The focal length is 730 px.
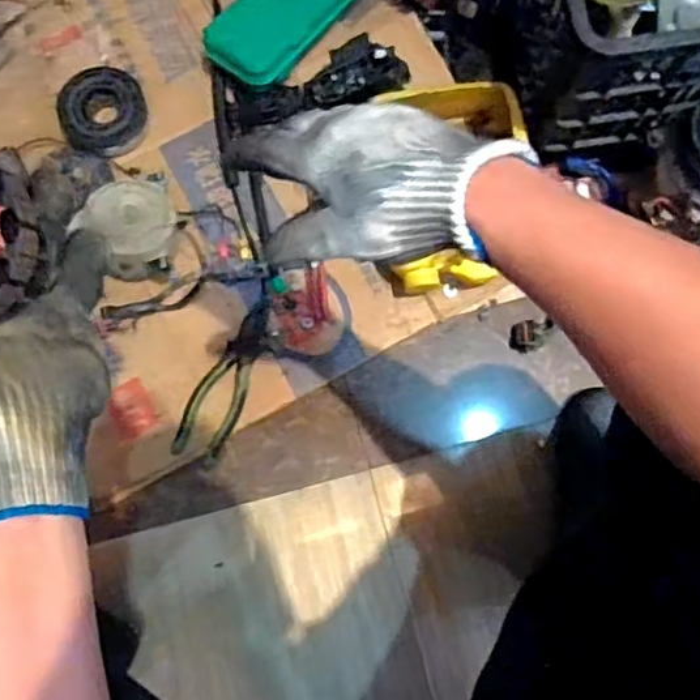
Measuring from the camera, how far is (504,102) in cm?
83.4

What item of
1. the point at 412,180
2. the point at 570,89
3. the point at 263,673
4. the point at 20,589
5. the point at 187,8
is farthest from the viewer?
the point at 187,8

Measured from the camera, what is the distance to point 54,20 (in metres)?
0.972

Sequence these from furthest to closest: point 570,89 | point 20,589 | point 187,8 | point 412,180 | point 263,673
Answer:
point 187,8, point 263,673, point 570,89, point 412,180, point 20,589

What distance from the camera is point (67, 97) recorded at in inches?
36.05

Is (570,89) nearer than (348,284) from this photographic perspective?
Yes

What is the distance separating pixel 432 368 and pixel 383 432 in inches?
3.86

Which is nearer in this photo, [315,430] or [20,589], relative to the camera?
[20,589]

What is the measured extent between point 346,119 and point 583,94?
1.414 ft

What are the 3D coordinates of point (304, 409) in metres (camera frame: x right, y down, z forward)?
(-0.053, 0.070, 0.855)

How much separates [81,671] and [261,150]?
0.906 ft

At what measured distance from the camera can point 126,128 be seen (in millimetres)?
920

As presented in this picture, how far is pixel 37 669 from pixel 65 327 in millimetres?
150

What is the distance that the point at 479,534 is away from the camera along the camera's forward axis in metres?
0.849

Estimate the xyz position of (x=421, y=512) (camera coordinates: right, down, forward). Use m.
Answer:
(0.083, 0.189, 0.844)

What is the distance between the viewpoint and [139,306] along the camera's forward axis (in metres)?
0.863

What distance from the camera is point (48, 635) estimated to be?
29.8 cm

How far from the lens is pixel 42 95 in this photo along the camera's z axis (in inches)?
37.10

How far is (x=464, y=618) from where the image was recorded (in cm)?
82.3

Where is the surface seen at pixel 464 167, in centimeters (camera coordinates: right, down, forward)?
(5.6, -8.9, 35.7)

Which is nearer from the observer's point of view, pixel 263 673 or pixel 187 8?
pixel 263 673

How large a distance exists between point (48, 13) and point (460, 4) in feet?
1.773

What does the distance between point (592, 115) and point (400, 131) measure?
475mm
